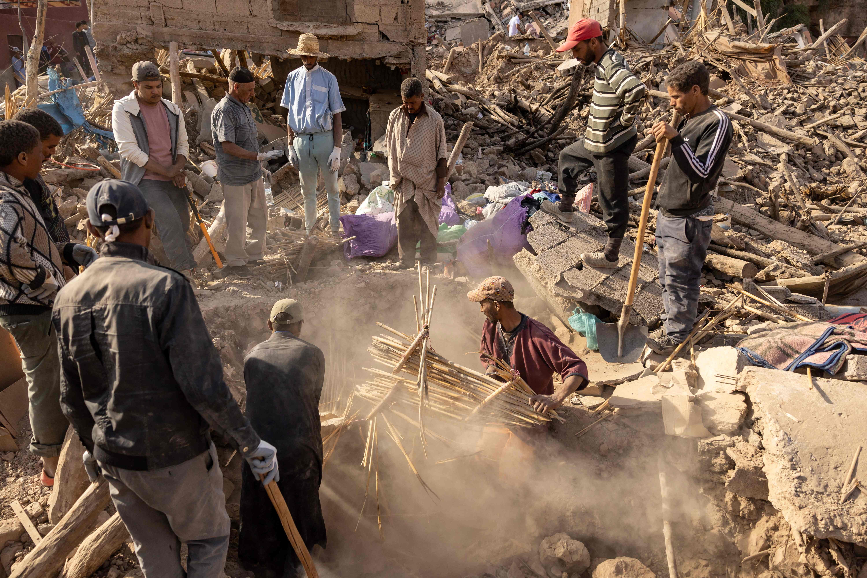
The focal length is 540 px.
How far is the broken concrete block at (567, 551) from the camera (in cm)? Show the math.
Opposite edges: (539, 554), (589, 554)
True span ≈ 30.7 cm
Span in pixels = 589 - 539 = 50 px
Distance = focal length × true span / span in pixels = 540 × 30.7 / 50 = 331.6 cm
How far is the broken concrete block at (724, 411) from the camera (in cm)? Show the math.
Opposite edges: (695, 402), (745, 402)
True span ≈ 32.3 cm
Span in pixels = 745 - 695 = 50 px
Distance = focal length × true span / span in pixels = 540 × 32.3 / 50 = 348.8 cm
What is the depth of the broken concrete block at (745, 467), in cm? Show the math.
Opposite edges: (746, 442), (746, 497)
True span ≈ 34.1 cm
Span in pixels = 497 - 442 = 55 px
Distance = focal length × true span / span in pixels = 540 × 34.1 / 55 = 334.8 cm
